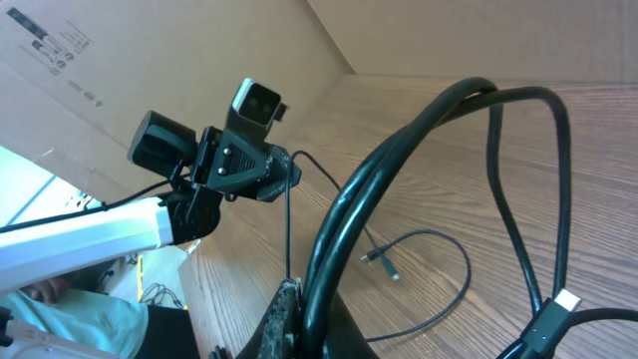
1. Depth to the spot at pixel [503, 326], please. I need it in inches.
It's about 14.8 in away.
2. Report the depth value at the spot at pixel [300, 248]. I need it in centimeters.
68.0 cm or so.
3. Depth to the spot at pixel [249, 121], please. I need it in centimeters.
36.7 cm or so.
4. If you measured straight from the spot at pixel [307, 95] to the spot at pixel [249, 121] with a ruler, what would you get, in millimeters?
Approximately 691 mm.
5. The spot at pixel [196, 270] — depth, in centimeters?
Its depth is about 89.1 cm.
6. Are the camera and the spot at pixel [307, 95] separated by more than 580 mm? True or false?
True.
